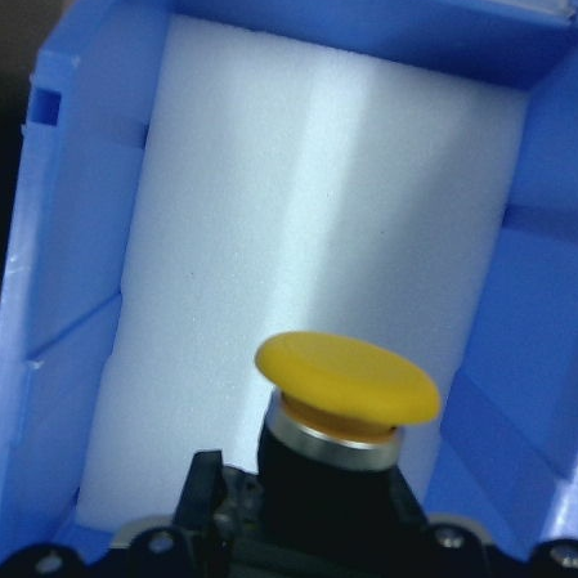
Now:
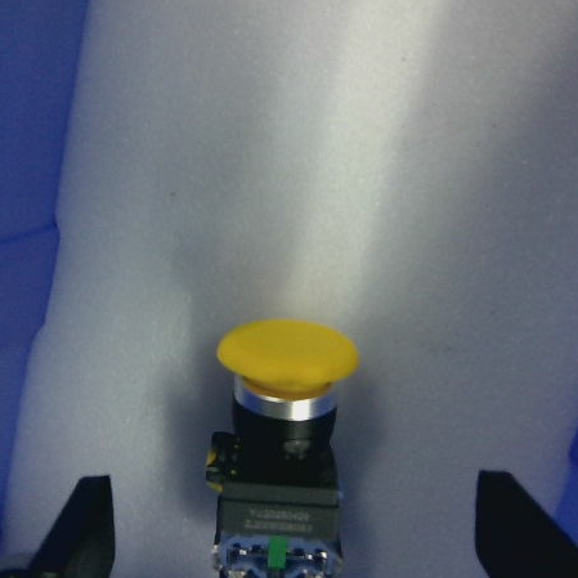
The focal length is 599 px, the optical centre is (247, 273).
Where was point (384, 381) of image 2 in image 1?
hidden
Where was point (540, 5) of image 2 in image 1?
[405, 164]
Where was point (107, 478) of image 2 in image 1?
on the gripper
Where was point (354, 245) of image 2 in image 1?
[302, 302]
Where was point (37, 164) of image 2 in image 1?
[115, 260]
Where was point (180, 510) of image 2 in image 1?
hidden
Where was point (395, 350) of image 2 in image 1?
hidden
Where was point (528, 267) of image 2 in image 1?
[406, 314]
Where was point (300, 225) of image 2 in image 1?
[269, 291]
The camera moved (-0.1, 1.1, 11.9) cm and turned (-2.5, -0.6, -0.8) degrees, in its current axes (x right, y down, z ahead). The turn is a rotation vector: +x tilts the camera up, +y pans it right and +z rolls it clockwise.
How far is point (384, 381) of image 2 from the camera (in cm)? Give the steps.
Same point in image 1: hidden, so can't triangulate
Estimated depth ≈ 18.9 cm
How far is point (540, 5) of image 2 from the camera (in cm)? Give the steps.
Same point in image 1: (405, 164)
Lens distortion: small
Corrected for the turn = (405, 164) rotated by (2.5, 0.6, 0.8) degrees = (415, 139)
Parallax in y = 139 - 5 = 134 px
Pixels from centre = 139 - 273 = -134 px
Depth = (focal length × move down - pixels from centre × move ahead) / parallax = (599 × 1.1 - (-134) × 11.9) / 134 = (658.9 - (-1594.6)) / 134 = 2253.5 / 134 = 16.8 cm
